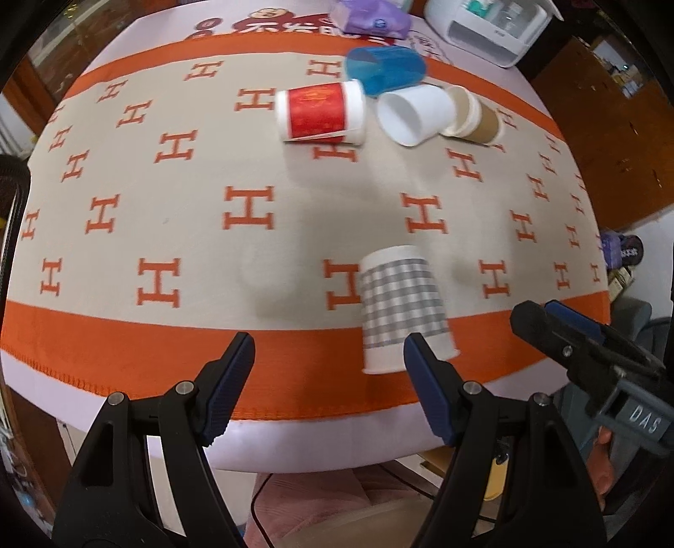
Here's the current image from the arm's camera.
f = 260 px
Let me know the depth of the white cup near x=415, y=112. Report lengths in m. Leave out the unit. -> 0.231
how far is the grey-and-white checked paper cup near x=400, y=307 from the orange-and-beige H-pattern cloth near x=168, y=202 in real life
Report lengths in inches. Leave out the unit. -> 9.3
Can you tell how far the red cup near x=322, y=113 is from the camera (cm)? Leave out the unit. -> 20.9
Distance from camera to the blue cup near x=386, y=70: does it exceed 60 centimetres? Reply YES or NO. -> NO
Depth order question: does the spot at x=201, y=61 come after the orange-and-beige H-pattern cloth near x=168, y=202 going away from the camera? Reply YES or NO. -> YES
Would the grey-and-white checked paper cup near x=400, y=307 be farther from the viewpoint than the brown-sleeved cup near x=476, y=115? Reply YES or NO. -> NO
